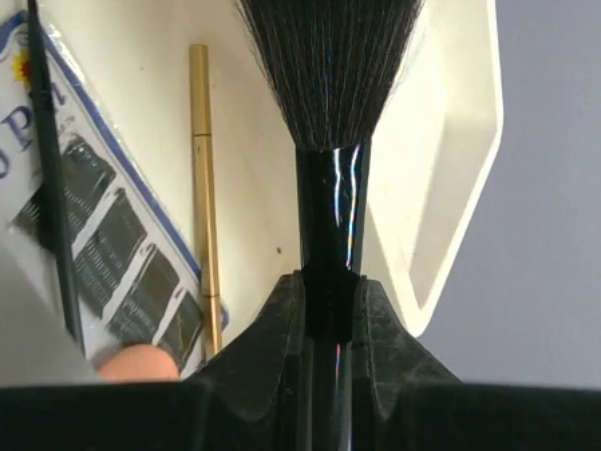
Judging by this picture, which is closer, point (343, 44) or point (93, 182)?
point (343, 44)

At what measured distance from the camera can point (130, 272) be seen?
0.227 m

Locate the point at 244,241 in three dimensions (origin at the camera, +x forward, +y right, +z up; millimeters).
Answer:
(299, -28, -8)

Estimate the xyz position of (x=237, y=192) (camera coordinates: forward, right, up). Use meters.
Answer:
(0.288, -0.031, 0.017)

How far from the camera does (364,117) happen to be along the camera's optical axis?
11.1 cm

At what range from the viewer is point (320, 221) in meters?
0.119

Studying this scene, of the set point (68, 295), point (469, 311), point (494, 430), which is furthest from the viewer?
point (469, 311)

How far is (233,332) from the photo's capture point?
11.71 inches

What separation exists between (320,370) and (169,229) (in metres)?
0.141

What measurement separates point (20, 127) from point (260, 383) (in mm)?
140

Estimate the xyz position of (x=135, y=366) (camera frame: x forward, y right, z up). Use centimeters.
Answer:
(22.0, -6.1, -5.2)

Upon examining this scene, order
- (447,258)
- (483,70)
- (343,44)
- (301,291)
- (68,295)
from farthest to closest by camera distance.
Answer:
(483,70)
(447,258)
(68,295)
(301,291)
(343,44)

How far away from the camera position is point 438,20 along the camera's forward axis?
35.3cm

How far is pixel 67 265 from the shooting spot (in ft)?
0.644

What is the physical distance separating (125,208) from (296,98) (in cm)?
13.2

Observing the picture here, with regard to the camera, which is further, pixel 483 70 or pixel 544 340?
pixel 544 340

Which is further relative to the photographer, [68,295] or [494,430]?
[68,295]

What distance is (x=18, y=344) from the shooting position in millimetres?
118

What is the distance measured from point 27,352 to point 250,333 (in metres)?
0.050

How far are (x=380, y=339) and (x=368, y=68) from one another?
49 millimetres

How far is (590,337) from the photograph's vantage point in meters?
0.455

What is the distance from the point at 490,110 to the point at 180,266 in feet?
0.792

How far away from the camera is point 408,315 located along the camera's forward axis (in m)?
0.280
